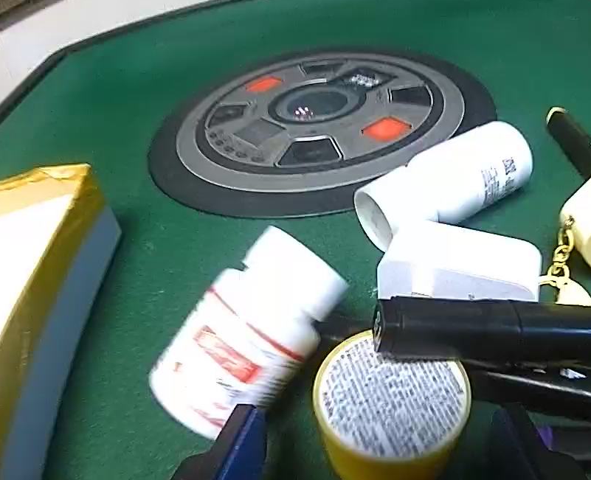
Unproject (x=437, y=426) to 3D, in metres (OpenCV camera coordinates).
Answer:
(0.033, 0.045, 0.099)

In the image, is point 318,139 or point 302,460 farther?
point 318,139

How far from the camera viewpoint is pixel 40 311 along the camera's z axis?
156mm

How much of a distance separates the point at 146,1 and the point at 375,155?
126.9 cm

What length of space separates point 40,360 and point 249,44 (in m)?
0.373

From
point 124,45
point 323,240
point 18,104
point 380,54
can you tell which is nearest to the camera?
point 323,240

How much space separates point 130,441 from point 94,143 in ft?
0.854

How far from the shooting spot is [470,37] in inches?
14.70

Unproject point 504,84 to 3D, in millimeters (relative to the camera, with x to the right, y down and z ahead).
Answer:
(146, -118, 295)

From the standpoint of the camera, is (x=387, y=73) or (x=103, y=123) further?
(x=103, y=123)

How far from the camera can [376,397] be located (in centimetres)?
10.6

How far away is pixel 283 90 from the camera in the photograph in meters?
0.327

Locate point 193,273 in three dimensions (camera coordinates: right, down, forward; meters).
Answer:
(-0.046, 0.014, 0.203)

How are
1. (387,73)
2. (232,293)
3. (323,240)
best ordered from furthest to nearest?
(387,73)
(323,240)
(232,293)

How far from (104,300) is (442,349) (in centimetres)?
16.0

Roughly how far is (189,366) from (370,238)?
10.2cm

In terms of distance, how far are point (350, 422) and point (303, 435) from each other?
4.0 centimetres

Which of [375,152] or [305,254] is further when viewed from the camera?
[375,152]

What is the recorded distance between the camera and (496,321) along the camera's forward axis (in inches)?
4.22

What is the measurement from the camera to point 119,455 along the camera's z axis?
5.65 inches

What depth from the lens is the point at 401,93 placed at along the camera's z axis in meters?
0.296

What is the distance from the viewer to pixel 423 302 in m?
0.111

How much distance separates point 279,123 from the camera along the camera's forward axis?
28.6 cm
